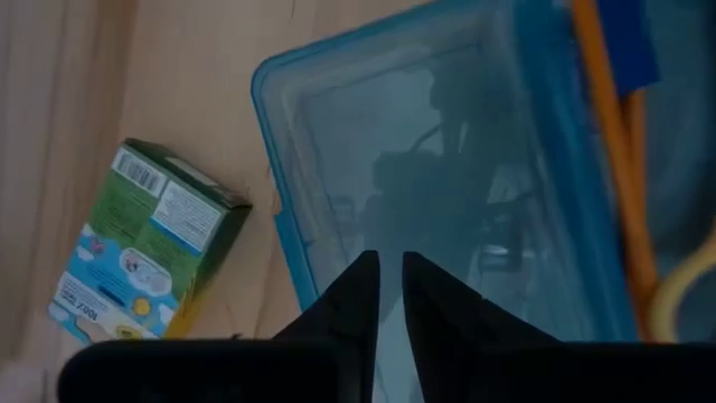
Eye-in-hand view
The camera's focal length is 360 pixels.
| the spot at pixel (501, 68) distance from lens (cm) | 17.6 |
| the spot at pixel (492, 184) camera depth (cm) | 18.3 |
| the spot at pixel (413, 193) depth from viewpoint (cm) | 19.0 |
| the spot at pixel (508, 38) distance from lens (cm) | 17.4 |
